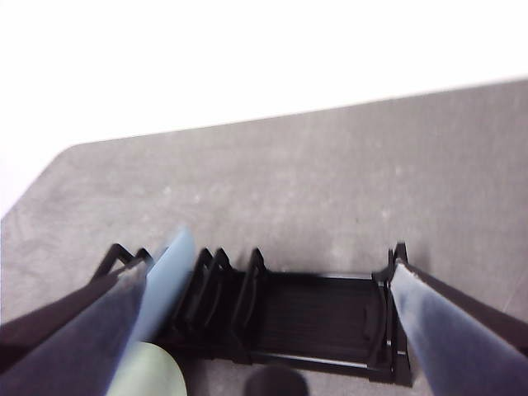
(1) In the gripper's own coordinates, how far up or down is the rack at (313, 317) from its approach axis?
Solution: 22.1 centimeters down
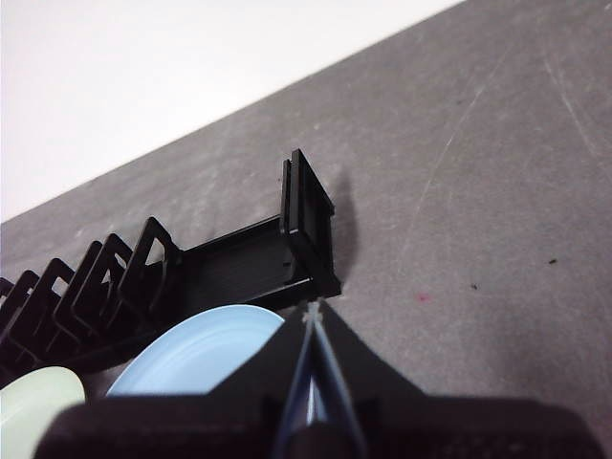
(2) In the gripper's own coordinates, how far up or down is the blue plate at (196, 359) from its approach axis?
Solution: 17.3 centimeters down
